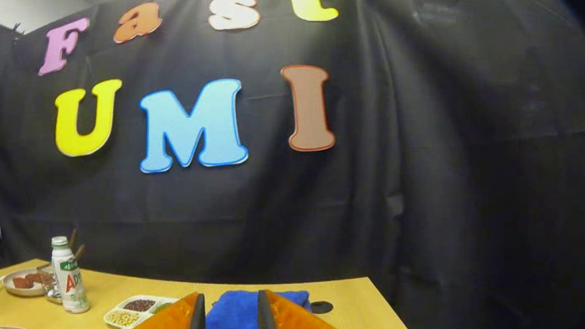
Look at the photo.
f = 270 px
Weighing pixel 275,200 against the rumpled blue cloth at 234,325 for camera distance, the nearer is the rumpled blue cloth at 234,325.
Weighing pixel 295,172 against the green cap at 59,240 for camera distance, the nearer is the green cap at 59,240.
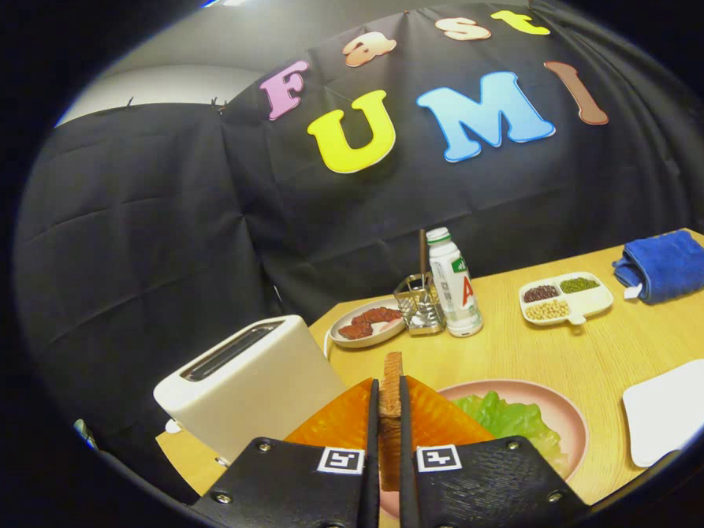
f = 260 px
Weighing the white bottle at 454,282 against the white toaster at 250,386 for camera distance, the nearer is the white toaster.
Weighing pixel 281,198 against the pink plate at 573,425 for camera distance, the nearer is the pink plate at 573,425.
